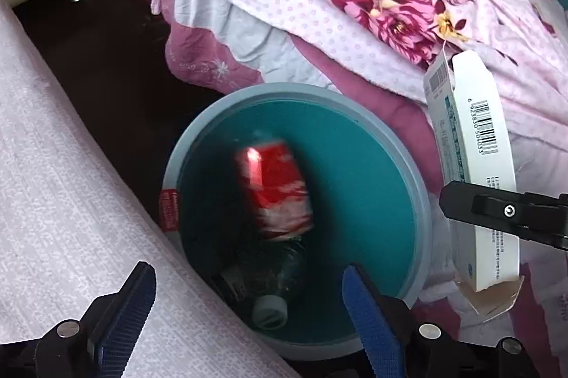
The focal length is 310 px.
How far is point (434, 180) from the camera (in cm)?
31.2
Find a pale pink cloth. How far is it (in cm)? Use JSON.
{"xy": [26, 188], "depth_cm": 14.9}
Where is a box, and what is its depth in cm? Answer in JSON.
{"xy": [472, 163], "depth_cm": 12.3}
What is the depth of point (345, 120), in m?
0.298
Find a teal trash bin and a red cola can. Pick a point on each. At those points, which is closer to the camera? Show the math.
Teal trash bin: pixel (418, 183), depth ≈ 26.8 cm
Red cola can: pixel (273, 192), depth ≈ 30.6 cm
Comparison: 26.8 < 30.6
Closer to the camera: teal trash bin
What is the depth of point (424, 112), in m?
0.289
